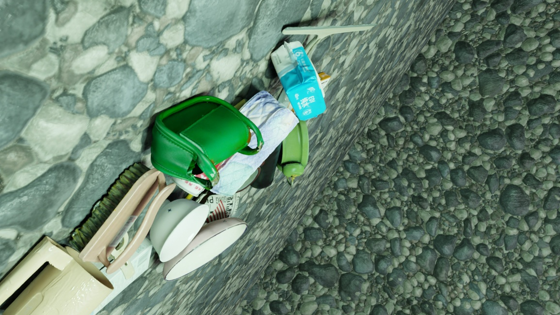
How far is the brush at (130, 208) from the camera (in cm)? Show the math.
Opposite edges: (162, 172), (90, 262)
Real span parallel to the image plane ≈ 15.1 cm
Span in pixels = sqrt((162 - 90)^2 + (262 - 172)^2) = 115 px
Focal length ≈ 450 px
Depth = focal length * real span / span in pixels = 450 * 15.1 / 115 = 59.1 cm
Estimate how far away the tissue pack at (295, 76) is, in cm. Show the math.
Opposite edges: (284, 42), (315, 117)
Real span parallel to the image plane ≈ 14.2 cm
Span in pixels = sqrt((315 - 284)^2 + (117 - 42)^2) = 81 px
Depth = focal length * real span / span in pixels = 450 * 14.2 / 81 = 78.9 cm
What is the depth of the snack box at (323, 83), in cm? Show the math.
Opposite edges: (287, 106), (330, 75)
Real span parallel to the image plane ≈ 12.6 cm
Span in pixels = sqrt((330 - 287)^2 + (106 - 75)^2) = 53 px
Depth = focal length * real span / span in pixels = 450 * 12.6 / 53 = 107.0 cm
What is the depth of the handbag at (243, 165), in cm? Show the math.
Opposite edges: (283, 106), (211, 191)
Real span parallel to the image plane ≈ 19.4 cm
Span in pixels = sqrt((283 - 211)^2 + (191 - 106)^2) = 111 px
Depth = focal length * real span / span in pixels = 450 * 19.4 / 111 = 78.6 cm
